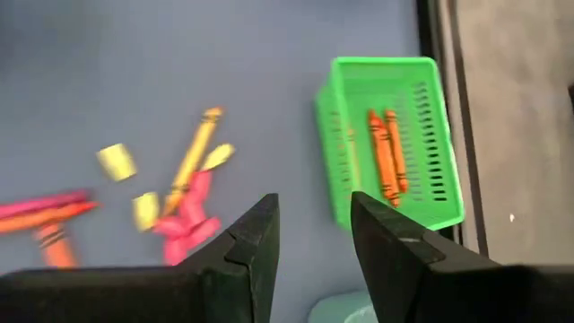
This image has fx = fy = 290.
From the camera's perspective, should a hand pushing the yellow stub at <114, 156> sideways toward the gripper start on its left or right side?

left

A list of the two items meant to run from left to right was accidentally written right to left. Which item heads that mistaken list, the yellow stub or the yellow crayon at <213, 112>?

the yellow crayon

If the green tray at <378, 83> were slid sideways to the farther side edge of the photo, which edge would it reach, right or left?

left

